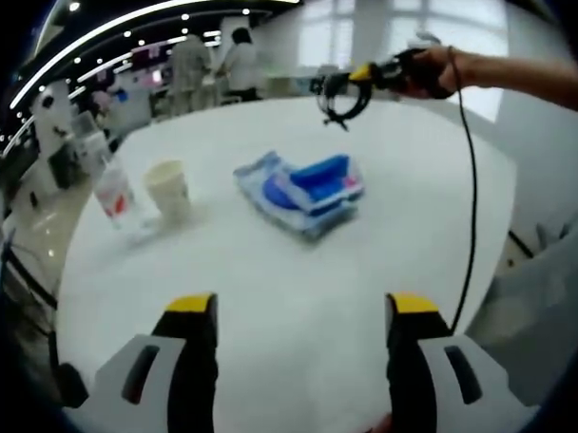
From where the picture was taken, the point at x=438, y=275 is about 21.6 cm away.
The point at x=292, y=102 and the point at x=154, y=188 sit about 93.6 cm from each other.
As for the point at x=360, y=356 and the point at x=292, y=102, the farther away is the point at x=292, y=102.
The estimated depth of the point at x=247, y=286 from the camera is 21.7 cm.
From where the picture was taken, the point at x=394, y=193 is about 35.5 cm away.
